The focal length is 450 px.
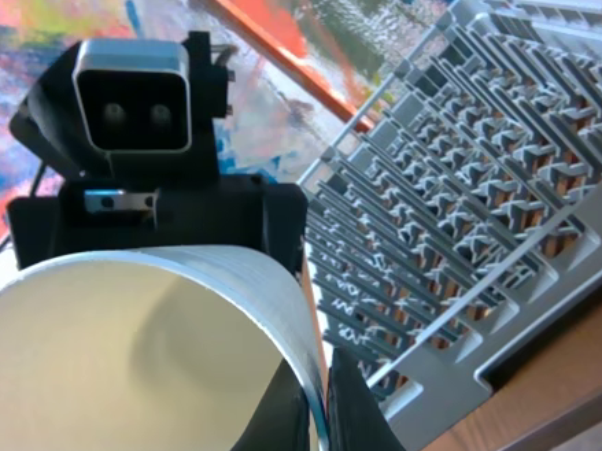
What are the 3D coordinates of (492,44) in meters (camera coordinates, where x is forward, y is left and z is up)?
(0.559, -0.245, 0.231)

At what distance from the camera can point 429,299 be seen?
48.8 centimetres

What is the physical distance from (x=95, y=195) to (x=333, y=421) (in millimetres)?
179

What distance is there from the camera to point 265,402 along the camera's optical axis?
0.075 m

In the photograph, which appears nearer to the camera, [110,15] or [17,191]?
[110,15]

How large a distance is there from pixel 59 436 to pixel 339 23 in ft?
2.805

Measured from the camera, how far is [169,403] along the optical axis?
13.3 centimetres

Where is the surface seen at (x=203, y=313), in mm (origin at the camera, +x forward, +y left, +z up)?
(144, 31, -28)

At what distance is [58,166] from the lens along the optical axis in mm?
275

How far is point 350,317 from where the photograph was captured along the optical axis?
1.807 ft

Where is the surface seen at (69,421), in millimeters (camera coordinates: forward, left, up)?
(112, 58, -49)

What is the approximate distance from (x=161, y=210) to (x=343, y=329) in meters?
0.382

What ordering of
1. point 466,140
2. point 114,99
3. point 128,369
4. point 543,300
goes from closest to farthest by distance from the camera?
1. point 128,369
2. point 114,99
3. point 543,300
4. point 466,140

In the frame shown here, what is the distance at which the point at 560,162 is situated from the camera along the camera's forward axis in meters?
0.446

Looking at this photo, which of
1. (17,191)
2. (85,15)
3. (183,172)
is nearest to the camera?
(183,172)

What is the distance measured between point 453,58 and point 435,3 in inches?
7.66

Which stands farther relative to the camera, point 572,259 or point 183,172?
point 572,259

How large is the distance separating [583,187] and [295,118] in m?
0.608

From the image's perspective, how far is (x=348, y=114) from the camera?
91.2cm

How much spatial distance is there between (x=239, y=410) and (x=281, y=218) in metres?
0.088

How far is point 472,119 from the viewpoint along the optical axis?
620 millimetres

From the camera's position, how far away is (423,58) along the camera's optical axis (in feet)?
2.336

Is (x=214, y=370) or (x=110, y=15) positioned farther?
(x=110, y=15)
